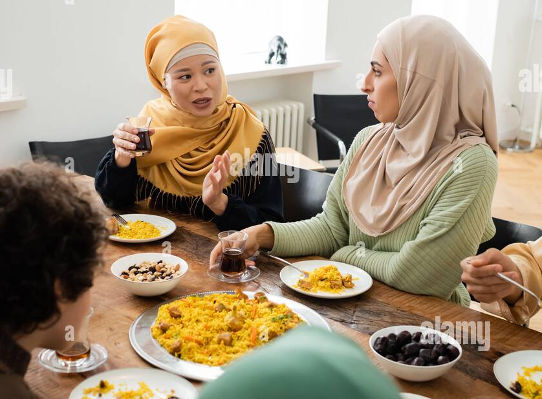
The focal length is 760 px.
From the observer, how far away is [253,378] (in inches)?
29.3

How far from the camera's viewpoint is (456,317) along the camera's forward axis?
1880mm

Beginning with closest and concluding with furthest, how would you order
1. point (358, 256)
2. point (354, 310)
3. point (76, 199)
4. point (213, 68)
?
point (76, 199) < point (354, 310) < point (358, 256) < point (213, 68)

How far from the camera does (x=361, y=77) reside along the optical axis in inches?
216

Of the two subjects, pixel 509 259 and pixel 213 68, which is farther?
pixel 213 68

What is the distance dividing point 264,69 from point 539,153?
332 cm

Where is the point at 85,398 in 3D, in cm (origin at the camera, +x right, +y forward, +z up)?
(-35, 143, -37)

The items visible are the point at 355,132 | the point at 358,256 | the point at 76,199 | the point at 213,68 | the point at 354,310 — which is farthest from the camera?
the point at 355,132

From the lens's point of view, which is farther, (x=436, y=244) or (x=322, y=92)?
(x=322, y=92)

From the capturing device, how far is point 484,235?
230 centimetres

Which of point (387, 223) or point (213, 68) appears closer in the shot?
point (387, 223)

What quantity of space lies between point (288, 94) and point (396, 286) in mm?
3464

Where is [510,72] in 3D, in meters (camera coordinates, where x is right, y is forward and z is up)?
(2.18, 6.97, 1.16)

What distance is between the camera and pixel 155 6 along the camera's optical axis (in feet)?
13.7

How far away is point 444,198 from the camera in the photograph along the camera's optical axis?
2.16 m

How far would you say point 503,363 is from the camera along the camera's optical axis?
1.64 m

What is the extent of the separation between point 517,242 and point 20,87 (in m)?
2.49

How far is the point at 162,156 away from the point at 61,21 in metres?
1.43

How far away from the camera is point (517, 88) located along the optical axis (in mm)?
7097

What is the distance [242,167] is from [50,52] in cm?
156

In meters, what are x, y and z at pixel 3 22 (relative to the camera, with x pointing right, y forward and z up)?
(-1.24, 3.52, 0.82)

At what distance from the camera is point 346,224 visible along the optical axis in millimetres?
2452

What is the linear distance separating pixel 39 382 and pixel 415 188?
1.21 m
